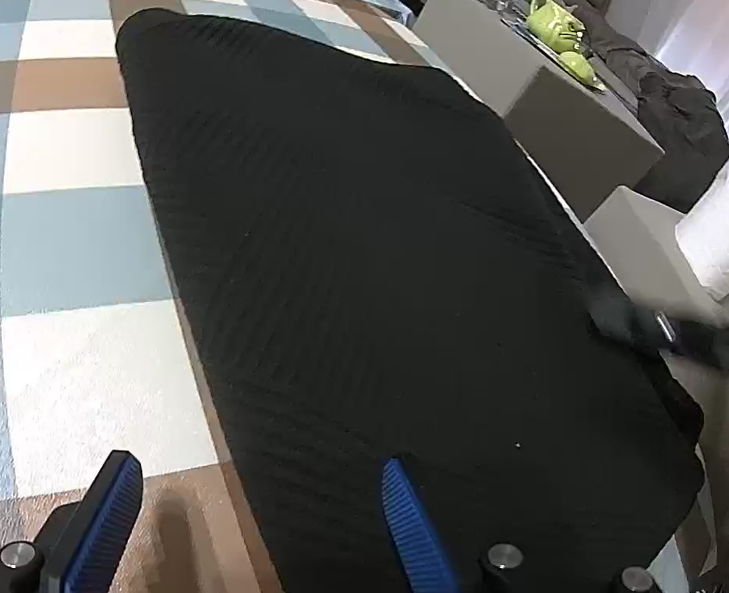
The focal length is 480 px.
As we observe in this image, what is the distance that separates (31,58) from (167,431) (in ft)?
0.873

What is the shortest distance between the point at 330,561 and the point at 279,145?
0.161 metres

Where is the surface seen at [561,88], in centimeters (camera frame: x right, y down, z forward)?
(34.0, -34.1, 69.0)

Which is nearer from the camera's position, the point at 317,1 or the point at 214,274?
the point at 214,274

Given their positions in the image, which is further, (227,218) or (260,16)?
(260,16)

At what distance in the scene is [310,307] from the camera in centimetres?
15.6

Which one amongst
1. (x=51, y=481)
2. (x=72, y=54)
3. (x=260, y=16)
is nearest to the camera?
(x=51, y=481)

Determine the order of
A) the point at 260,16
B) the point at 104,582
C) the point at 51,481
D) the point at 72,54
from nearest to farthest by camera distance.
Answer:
the point at 104,582, the point at 51,481, the point at 72,54, the point at 260,16

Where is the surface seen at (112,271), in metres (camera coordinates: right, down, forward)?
(-0.100, -0.012, 0.173)

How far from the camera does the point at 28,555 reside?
2.22 inches

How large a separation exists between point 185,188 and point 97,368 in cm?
7.3

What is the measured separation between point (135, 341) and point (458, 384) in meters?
0.119

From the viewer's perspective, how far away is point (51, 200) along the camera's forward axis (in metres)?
0.176

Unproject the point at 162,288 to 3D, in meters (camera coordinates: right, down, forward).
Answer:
(-0.080, -0.004, 0.179)

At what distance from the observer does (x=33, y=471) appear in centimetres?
11.6

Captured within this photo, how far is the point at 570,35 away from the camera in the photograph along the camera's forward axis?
2.700 feet

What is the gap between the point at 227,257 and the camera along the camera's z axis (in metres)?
0.154

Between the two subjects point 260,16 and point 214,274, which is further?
point 260,16

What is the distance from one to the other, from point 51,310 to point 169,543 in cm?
9.6

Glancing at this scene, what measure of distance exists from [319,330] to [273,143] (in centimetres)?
9.1

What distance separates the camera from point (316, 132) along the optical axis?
214 mm

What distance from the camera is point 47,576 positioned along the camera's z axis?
54 millimetres

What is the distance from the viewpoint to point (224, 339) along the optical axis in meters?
0.138
